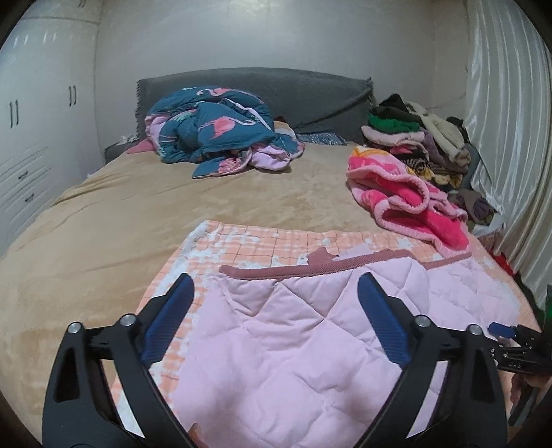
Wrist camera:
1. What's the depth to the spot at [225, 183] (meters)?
The camera is 0.834m from the spot at [225, 183].
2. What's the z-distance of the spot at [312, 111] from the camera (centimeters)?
The spot at [312, 111] sits about 163.3cm away.
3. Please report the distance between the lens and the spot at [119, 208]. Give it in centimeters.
Close to 63.9cm.
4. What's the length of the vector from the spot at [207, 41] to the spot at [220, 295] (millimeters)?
Looks like 2189mm.
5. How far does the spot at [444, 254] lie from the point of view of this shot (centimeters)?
It's roughly 49.4cm from the lens.
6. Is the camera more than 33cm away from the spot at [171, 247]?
yes
